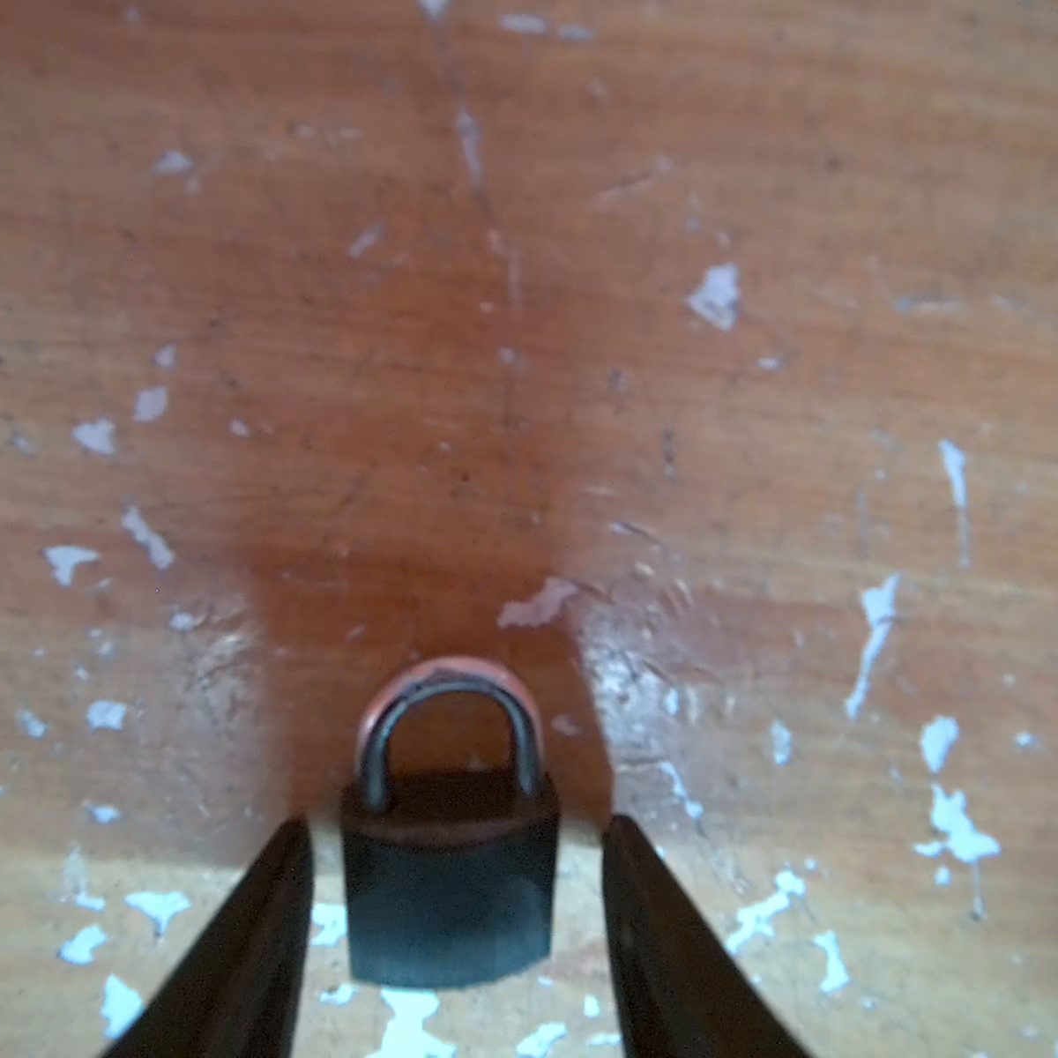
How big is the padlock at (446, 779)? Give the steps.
Actual span ≈ 4.7 cm
Edges: (437, 659), (462, 986)
Span in the image = √((462 - 437)² + (986 - 659)²) = 328 px
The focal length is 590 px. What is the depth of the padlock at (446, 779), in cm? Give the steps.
Depth = focal length × actual span / span in the image = 590 × 4.7 / 328 = 8.5 cm
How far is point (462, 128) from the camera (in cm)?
6.8
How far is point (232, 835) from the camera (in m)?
0.095
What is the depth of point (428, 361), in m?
0.075
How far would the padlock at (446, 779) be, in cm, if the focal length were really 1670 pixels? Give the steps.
Depth = focal length × actual span / span in the image = 1670 × 4.7 / 328 = 23.9 cm
